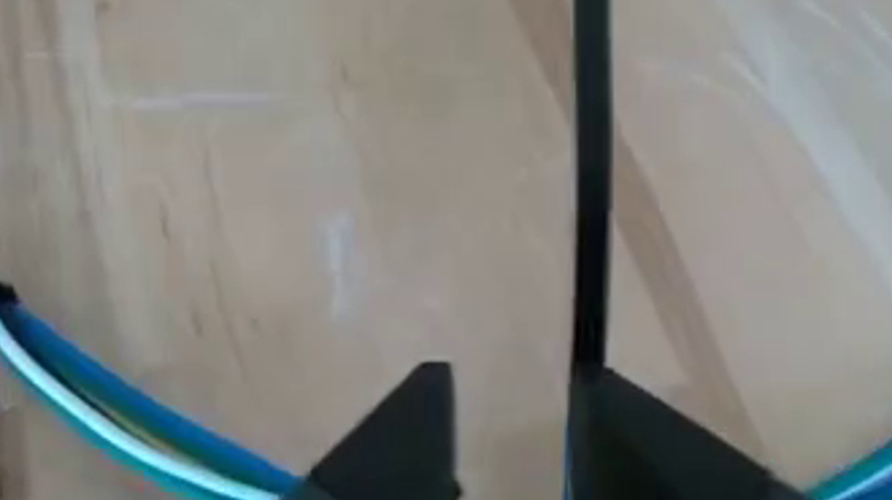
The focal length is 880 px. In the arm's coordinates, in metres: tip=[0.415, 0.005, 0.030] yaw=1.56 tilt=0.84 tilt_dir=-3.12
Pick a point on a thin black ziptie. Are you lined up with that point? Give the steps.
Thin black ziptie: pixel (590, 77)
Going straight down, the gripper lands at: (506, 487)
Error right in the image ≈ 0.020 m
Error up in the image ≈ 0.086 m
Image right, in the arm's axes = (cos(yaw), sin(yaw)) = (cos(1.56), sin(1.56)) = (0.011, 1.000)
Image up, in the arm's axes = (-sin(yaw), cos(yaw)) = (-1.000, 0.011)
Move = error right × image right + error up × image up = 0.020 × (0.011, 1.000) + 0.086 × (-1.000, 0.011) = (-0.086, 0.021) m
Goal = tip + move = (0.415, 0.005) + (-0.086, 0.021) = (0.329, 0.026) m
Length of the move = √((-0.086)² + 0.021²) = 0.089 m
Lined up (within 0.02 m)? 0.089 ≥ 0.02, so no
